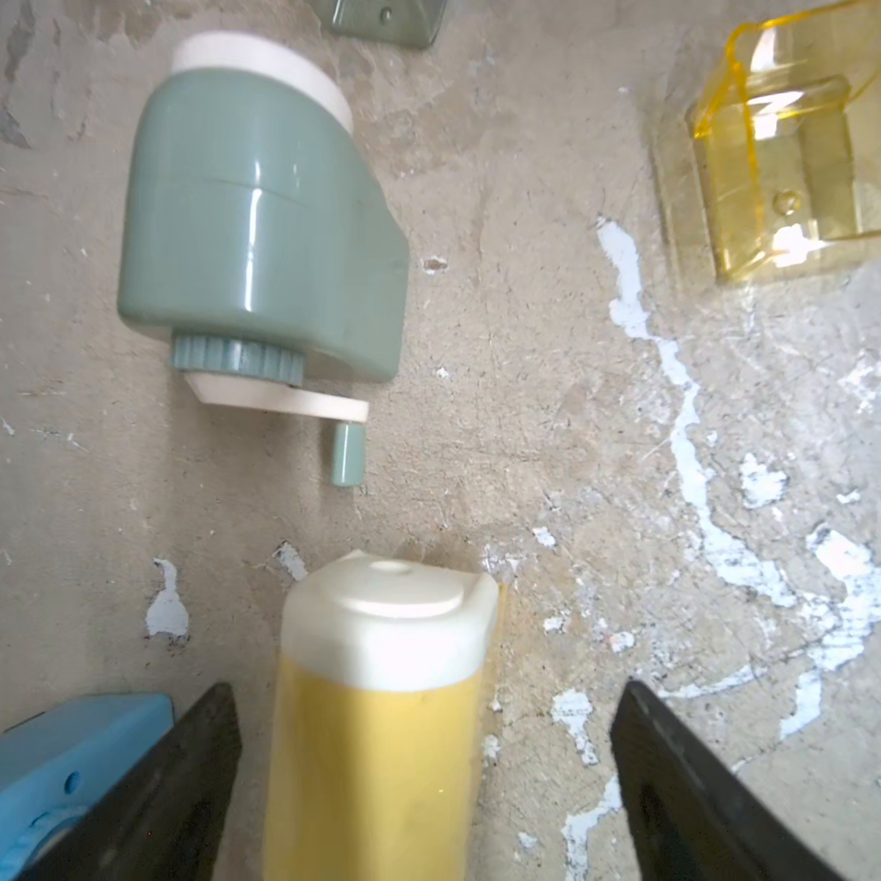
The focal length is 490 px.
gripper line to the yellow sharpener at column 381, row 687, vertical (wrist cam): 0.6 cm up
